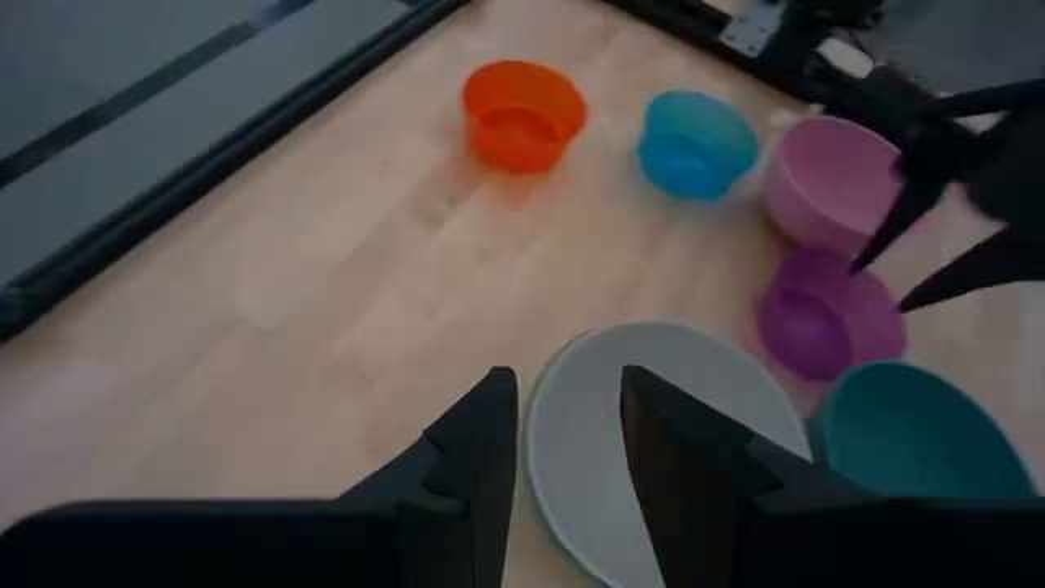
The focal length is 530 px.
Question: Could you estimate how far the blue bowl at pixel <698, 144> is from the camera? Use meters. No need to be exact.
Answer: 0.54 meters

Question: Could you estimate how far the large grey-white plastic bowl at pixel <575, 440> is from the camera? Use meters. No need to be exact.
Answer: 0.35 meters

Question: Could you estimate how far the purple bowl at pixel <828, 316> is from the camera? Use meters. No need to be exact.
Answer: 0.48 meters

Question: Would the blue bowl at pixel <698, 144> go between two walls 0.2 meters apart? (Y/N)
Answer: Y

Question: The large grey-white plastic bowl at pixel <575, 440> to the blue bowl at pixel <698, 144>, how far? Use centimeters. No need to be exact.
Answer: 34 centimeters

